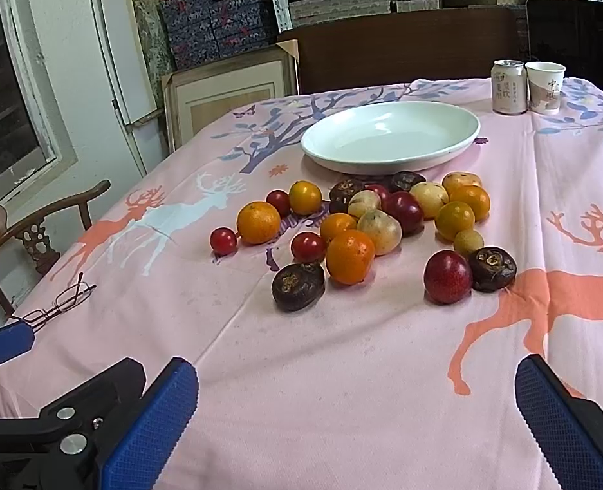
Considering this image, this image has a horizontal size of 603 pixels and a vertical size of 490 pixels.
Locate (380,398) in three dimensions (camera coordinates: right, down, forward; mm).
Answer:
(47, 96, 231)

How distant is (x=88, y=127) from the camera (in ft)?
4.460

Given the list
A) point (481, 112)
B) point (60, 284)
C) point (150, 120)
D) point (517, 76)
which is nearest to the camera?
point (60, 284)

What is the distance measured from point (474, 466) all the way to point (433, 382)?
6.7cm

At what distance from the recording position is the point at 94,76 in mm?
1344

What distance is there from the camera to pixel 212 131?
2.668 feet

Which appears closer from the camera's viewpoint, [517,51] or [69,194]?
[517,51]

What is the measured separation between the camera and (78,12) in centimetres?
118.9

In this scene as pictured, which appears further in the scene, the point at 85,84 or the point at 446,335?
the point at 85,84

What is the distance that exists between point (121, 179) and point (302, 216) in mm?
1357

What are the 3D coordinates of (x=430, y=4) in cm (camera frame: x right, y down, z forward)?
(43.5, -88.1, 119.2)

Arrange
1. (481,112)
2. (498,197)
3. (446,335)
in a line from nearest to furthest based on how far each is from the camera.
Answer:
1. (446,335)
2. (498,197)
3. (481,112)

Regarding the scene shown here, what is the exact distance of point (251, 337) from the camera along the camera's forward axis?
0.312 meters

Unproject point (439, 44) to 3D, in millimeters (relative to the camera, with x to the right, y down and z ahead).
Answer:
(461, -711, 1202)

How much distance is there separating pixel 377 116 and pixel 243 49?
3.886ft

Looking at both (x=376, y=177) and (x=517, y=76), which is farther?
(x=517, y=76)

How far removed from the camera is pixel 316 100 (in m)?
0.843

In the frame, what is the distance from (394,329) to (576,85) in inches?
28.96

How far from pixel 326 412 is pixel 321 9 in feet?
4.877

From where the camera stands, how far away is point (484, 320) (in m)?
0.261

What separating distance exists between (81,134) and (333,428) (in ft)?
4.999

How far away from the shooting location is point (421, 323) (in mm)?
276

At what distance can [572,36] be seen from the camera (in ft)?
3.052
